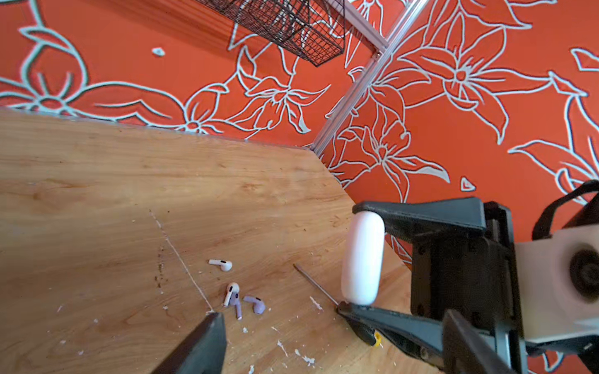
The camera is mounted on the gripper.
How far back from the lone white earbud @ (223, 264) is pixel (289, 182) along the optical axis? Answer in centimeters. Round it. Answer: 29 centimetres
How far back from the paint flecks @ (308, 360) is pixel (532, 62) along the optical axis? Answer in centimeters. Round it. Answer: 20 centimetres
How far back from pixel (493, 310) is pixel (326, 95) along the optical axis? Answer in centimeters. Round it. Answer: 71 centimetres
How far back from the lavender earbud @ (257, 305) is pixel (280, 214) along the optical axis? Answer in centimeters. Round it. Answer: 19 centimetres
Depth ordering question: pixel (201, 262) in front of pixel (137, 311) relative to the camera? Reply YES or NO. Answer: NO
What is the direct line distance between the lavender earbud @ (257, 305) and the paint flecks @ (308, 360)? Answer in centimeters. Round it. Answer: 10 centimetres
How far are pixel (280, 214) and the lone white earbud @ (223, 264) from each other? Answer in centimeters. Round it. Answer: 20 centimetres
